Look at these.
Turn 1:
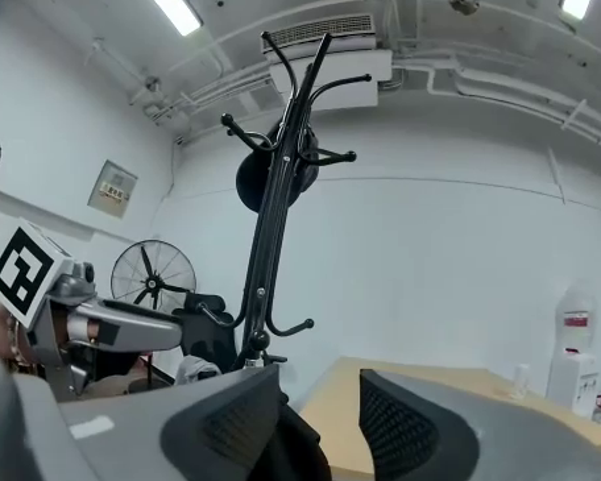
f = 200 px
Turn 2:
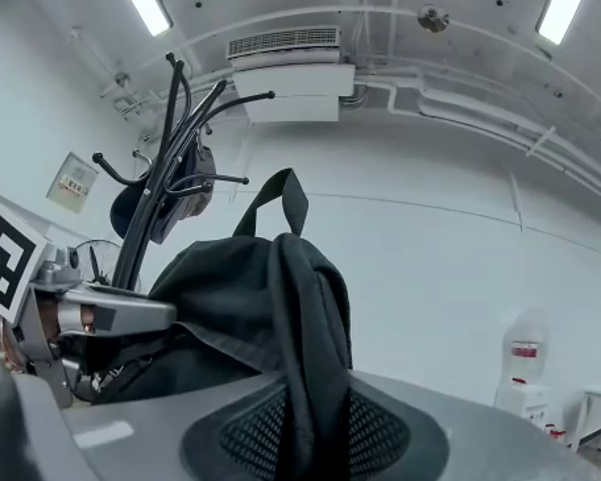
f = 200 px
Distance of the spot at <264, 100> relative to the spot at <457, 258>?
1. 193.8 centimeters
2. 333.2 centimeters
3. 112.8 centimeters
1. 193.8 centimeters
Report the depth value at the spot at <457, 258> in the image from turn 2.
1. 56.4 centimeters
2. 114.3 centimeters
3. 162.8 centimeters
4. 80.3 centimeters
2. 114.3 centimeters
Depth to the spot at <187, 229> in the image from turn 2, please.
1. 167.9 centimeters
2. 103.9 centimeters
1. 167.9 centimeters
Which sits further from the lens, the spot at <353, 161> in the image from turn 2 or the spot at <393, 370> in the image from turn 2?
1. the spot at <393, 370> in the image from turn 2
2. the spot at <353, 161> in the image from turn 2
2. the spot at <353, 161> in the image from turn 2
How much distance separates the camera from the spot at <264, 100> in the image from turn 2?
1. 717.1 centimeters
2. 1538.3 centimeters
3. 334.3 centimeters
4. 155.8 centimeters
4. 155.8 centimeters
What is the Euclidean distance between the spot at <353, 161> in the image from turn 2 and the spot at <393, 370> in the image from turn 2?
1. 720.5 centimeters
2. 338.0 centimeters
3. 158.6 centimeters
3. 158.6 centimeters
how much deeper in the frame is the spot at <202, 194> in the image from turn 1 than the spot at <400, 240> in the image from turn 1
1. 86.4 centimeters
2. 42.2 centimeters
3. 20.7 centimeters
1. 86.4 centimeters
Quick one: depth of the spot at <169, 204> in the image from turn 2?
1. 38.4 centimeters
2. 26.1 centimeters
1. 38.4 centimeters
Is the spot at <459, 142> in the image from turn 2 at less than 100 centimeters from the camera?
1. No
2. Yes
1. No
